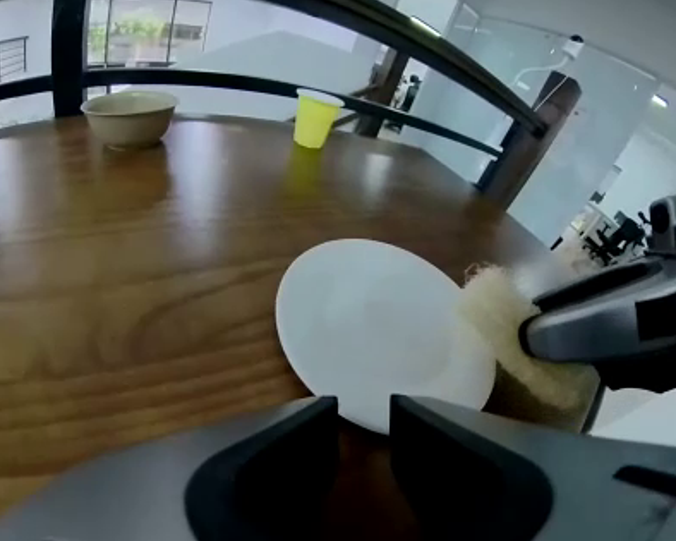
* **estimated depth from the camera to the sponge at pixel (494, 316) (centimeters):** 12.0
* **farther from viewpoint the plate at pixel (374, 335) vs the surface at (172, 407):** plate at pixel (374, 335)
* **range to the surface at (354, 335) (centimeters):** 16.0
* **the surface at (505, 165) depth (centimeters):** 103.0
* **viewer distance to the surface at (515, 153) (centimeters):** 107.4
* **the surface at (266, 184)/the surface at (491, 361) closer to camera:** surface at (491, 361)
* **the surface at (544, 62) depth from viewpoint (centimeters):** 206.3
